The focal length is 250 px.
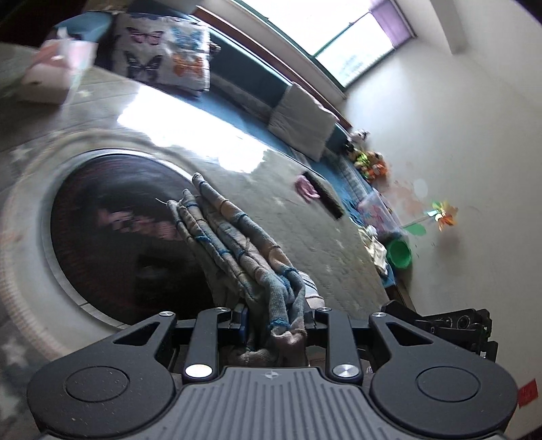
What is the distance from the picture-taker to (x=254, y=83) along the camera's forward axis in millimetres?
1613

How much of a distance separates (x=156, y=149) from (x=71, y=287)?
0.239 m

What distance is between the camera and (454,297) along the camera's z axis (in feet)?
5.031

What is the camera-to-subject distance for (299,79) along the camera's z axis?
2.135m

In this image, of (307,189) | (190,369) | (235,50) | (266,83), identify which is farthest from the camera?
(266,83)

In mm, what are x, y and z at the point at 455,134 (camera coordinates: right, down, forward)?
(1661, -939, 1686)

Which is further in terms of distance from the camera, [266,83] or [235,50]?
[266,83]

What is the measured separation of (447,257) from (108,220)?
2.116 metres

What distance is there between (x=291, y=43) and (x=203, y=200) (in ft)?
8.876

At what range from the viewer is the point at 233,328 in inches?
3.82

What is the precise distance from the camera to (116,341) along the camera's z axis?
6.8cm

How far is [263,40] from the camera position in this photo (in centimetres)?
187.2

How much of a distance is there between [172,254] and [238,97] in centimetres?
174.6

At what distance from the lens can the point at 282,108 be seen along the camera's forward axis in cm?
181.0

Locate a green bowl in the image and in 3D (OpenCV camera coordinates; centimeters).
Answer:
[399,253], at (104.7, 12.7, 188.1)

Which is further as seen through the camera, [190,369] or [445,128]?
[445,128]

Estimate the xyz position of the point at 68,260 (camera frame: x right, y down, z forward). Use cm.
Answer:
(-17.8, 1.9, 16.5)

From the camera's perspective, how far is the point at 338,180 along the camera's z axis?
2.212 m

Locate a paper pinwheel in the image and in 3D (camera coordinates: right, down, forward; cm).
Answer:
[444, 216], at (133.6, -17.3, 162.3)
